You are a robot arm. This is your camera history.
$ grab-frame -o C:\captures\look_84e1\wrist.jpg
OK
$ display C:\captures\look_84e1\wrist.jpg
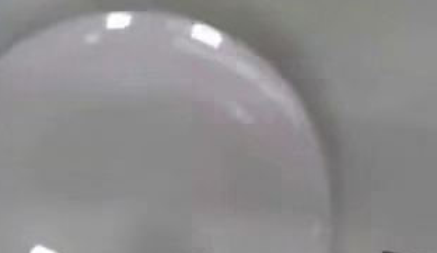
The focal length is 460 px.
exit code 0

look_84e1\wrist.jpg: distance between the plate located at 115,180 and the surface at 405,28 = 30.3 centimeters
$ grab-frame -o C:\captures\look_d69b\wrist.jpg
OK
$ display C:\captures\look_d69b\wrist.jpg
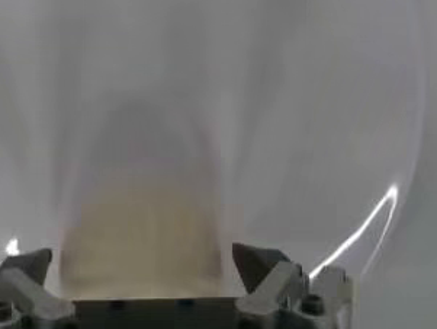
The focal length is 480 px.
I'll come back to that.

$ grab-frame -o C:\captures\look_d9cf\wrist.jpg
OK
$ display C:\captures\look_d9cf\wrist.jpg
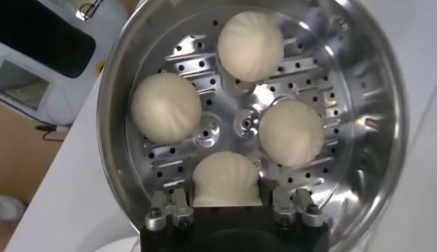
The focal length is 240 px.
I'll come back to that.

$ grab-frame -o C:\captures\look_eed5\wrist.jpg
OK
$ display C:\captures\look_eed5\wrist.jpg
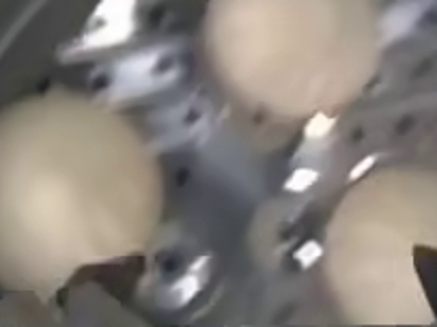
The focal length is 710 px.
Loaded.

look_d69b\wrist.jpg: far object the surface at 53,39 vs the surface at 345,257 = the surface at 345,257
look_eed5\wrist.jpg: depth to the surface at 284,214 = 30.6 centimeters
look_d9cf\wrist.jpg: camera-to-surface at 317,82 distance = 29.9 centimeters
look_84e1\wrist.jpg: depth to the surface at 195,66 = 40.6 centimeters
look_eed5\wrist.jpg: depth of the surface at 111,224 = 25.1 centimeters
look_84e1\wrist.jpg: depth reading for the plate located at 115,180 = 39.9 centimeters
